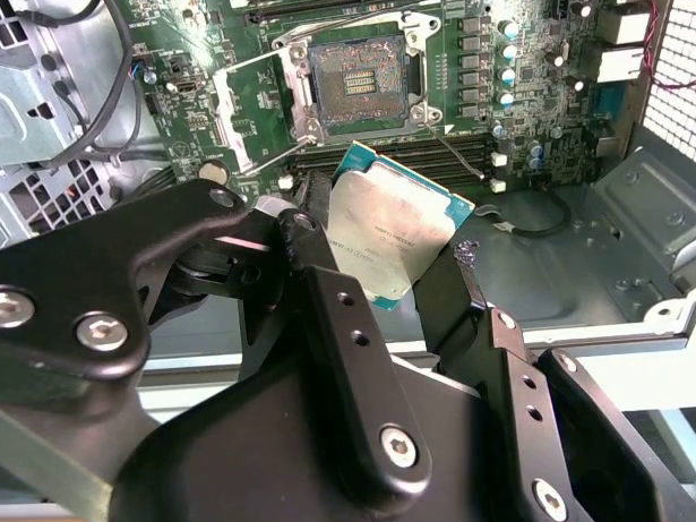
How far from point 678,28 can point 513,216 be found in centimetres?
13.3

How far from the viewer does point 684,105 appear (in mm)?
223

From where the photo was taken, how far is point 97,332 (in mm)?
62

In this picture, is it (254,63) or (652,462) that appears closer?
(652,462)

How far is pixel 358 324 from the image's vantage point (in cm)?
8.3

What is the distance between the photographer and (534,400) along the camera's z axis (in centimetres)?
8.7

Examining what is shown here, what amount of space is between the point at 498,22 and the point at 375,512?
282 mm

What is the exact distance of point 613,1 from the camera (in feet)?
0.801

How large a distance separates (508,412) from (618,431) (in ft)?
0.086

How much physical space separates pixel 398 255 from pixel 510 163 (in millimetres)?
203

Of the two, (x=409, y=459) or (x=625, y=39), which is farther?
(x=625, y=39)

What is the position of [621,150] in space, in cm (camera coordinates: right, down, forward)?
(17.2, -7.0, 27.7)

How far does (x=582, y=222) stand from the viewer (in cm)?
28.4

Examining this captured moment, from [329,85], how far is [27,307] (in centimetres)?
25.5

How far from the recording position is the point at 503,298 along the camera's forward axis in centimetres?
24.6

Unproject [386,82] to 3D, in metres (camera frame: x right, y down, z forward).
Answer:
(0.025, -0.114, 0.284)

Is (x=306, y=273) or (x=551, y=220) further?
(x=551, y=220)

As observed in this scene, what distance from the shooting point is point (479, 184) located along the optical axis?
32.4cm

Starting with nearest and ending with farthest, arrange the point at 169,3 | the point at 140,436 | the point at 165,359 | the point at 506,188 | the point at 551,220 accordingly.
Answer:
the point at 140,436 < the point at 165,359 < the point at 169,3 < the point at 551,220 < the point at 506,188

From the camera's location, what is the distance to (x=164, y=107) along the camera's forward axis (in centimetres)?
30.0

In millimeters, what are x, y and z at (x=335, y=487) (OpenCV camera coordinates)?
(-2, 31, 61)

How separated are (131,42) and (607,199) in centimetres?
30.0

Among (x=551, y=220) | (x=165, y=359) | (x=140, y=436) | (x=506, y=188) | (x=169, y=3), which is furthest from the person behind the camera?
(x=506, y=188)
